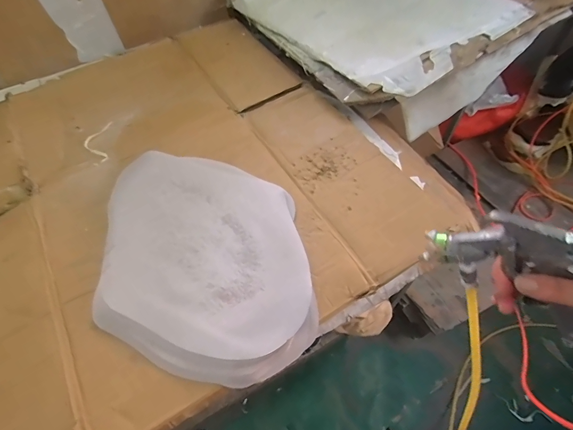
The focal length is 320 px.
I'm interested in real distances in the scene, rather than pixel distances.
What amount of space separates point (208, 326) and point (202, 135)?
50.6cm

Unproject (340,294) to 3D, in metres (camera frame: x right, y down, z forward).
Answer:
(0.104, 0.155, 0.627)

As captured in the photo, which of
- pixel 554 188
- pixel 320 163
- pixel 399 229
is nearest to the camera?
pixel 399 229

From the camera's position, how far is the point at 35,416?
0.512 meters

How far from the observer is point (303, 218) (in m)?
0.719

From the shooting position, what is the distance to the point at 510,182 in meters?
1.485

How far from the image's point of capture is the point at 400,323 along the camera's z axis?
4.120 ft

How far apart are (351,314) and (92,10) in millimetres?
1226

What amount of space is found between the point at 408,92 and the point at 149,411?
90.3 centimetres

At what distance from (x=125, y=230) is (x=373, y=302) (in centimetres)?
54.4

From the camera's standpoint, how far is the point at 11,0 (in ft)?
3.151

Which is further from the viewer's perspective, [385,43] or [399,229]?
[385,43]

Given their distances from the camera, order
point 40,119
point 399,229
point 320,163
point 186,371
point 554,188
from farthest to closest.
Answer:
point 554,188
point 40,119
point 320,163
point 399,229
point 186,371

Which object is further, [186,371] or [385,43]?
[385,43]

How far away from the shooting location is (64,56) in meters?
1.097

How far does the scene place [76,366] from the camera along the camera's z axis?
1.844 feet

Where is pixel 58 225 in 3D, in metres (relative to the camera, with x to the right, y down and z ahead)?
(-0.503, 0.023, 0.709)

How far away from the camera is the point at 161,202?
27.84 inches

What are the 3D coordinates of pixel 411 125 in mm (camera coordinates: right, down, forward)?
(349, -249, 896)

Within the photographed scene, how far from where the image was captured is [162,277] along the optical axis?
2.022ft

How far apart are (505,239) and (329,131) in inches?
25.03

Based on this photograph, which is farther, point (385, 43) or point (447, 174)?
point (447, 174)

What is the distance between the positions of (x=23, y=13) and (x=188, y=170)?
32.05 inches
